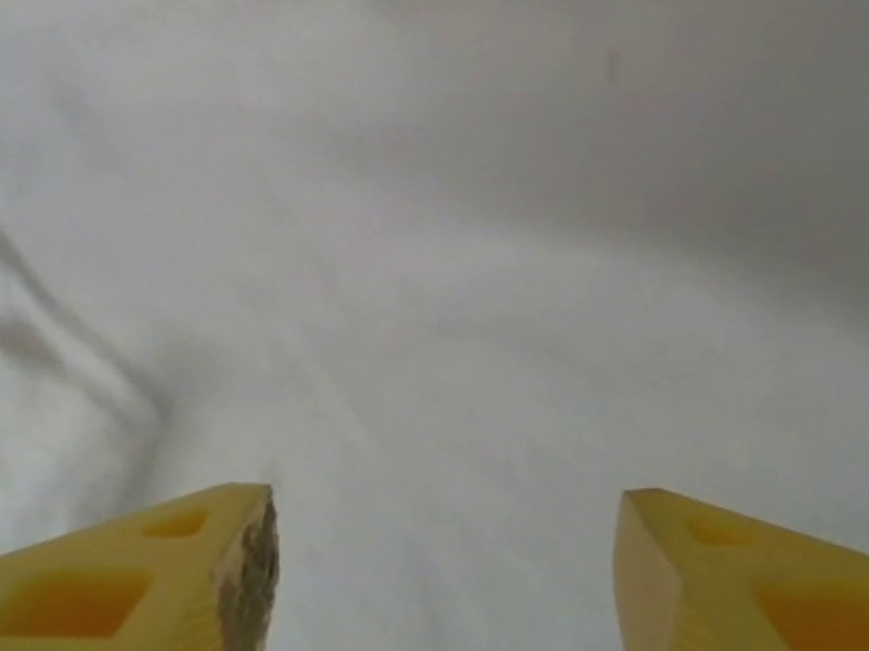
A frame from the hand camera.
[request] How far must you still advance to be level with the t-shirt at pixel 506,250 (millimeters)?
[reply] 67
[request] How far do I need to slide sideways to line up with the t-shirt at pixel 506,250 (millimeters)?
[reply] right 11
